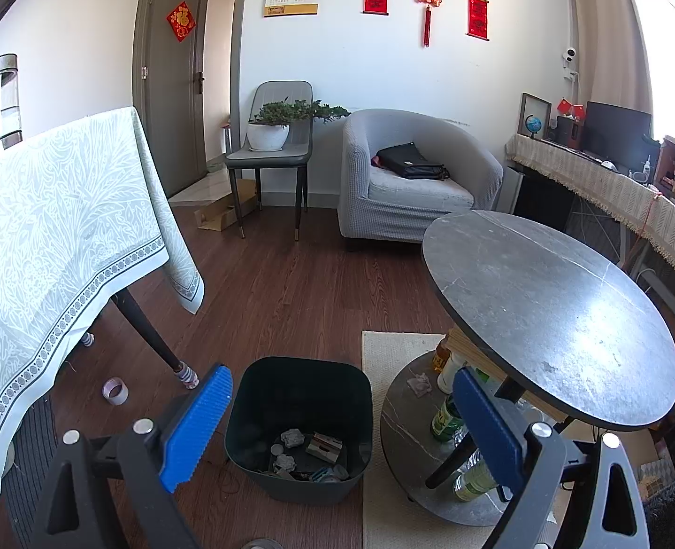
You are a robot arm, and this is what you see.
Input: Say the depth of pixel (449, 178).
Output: about 1.342 m
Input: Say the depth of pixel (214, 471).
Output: about 0.512 m
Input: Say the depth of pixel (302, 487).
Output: about 0.327 m
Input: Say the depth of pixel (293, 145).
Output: about 1.444 m
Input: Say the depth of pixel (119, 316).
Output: about 0.901 m
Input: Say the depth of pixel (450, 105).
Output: about 1.403 m
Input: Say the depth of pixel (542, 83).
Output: about 1.193 m
